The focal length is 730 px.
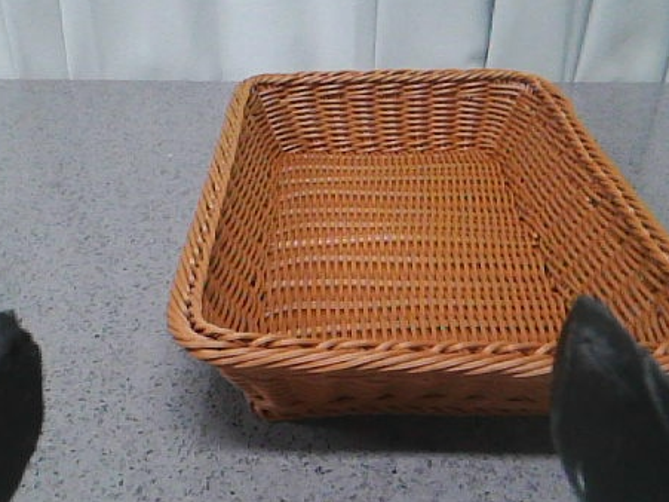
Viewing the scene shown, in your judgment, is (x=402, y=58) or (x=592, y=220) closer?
(x=592, y=220)

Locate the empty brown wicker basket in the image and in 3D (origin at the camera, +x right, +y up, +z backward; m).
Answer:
[435, 351], at (0.040, -0.040, -0.296)

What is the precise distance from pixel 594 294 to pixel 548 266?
0.048m

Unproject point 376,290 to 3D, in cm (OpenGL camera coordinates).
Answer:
(2.4, -2.3, -42.2)

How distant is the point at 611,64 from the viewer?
75.6 centimetres

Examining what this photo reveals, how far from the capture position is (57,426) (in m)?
0.346

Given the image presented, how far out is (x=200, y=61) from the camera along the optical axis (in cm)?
74.4

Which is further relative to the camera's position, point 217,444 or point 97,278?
point 97,278

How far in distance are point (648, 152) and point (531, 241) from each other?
213 millimetres

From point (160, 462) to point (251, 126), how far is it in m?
0.270

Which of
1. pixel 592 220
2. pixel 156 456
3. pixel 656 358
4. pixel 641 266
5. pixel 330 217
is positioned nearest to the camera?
pixel 656 358

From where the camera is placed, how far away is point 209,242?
0.363m

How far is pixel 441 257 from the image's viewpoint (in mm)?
451

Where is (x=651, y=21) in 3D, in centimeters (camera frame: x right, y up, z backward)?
(32.0, 23.2, -73.7)

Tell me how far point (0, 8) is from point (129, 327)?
17.87 inches

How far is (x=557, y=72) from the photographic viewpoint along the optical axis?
0.757 metres

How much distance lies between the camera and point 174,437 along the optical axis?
1.119 ft

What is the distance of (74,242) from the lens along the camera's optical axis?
0.481 metres
